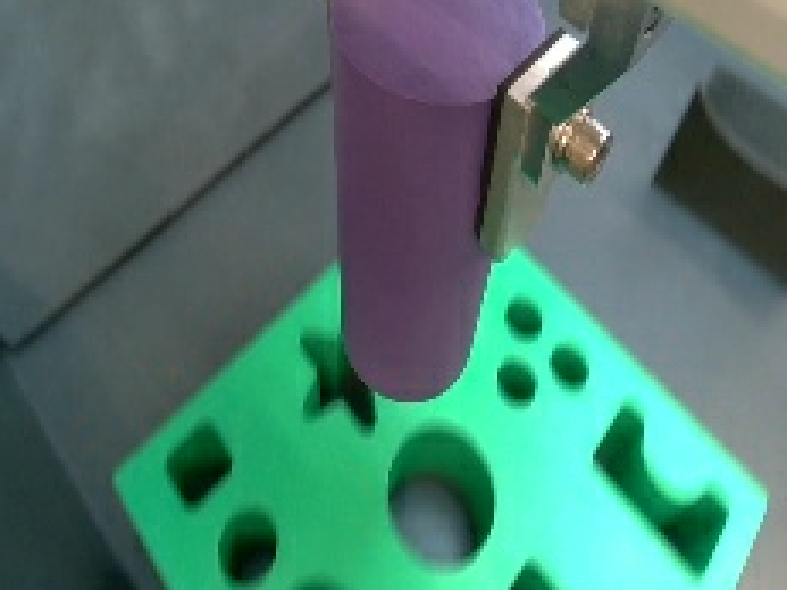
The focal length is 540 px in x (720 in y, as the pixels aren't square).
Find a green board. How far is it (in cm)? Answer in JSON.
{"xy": [611, 537], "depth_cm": 25.4}
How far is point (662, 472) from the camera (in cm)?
27.2
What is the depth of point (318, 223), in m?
0.394
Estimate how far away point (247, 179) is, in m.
0.409
